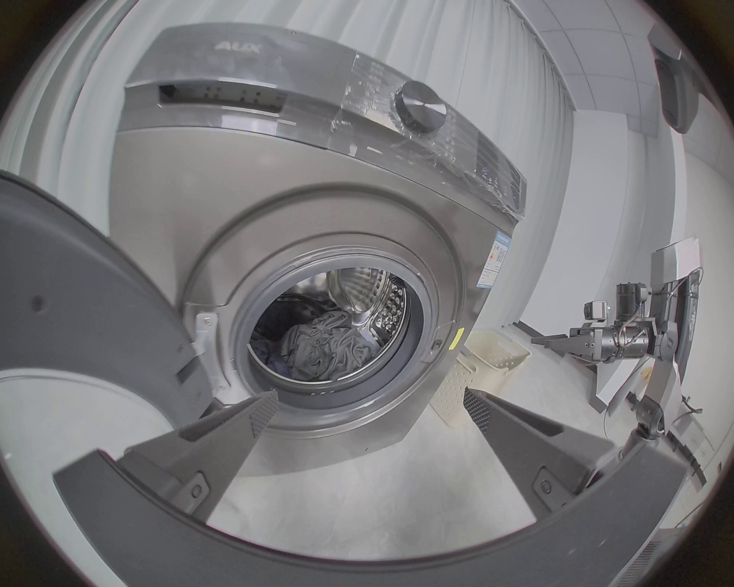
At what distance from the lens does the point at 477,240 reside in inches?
11.50

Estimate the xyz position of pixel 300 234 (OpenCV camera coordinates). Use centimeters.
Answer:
(-6.7, -6.0, 19.5)

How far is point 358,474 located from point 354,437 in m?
0.199

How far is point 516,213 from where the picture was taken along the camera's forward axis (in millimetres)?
294

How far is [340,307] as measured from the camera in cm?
59.3

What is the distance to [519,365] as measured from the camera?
673mm

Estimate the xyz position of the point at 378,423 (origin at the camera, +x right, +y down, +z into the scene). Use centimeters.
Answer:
(3.2, 32.2, 43.8)

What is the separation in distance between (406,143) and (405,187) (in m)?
0.048

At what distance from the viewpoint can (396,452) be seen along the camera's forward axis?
56.7cm

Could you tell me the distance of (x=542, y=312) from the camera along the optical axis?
1.734 metres

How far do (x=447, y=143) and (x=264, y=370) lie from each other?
1.473 ft

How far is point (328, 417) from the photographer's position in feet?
1.146

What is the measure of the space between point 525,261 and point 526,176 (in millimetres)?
762

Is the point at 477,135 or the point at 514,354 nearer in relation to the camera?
the point at 477,135

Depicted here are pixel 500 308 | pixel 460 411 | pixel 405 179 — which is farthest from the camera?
pixel 500 308

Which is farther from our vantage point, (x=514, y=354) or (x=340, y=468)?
(x=514, y=354)

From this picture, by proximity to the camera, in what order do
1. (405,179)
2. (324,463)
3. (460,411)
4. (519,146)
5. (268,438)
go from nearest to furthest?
(405,179) < (268,438) < (324,463) < (460,411) < (519,146)

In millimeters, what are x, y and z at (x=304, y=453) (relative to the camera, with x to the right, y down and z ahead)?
(-146, 382, 383)

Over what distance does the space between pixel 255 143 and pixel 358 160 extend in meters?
0.095

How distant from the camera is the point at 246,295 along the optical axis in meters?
0.196

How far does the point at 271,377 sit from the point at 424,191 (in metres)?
0.392

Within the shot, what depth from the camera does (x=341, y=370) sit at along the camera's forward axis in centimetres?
42.9

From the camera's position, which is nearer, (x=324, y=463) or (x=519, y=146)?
(x=324, y=463)
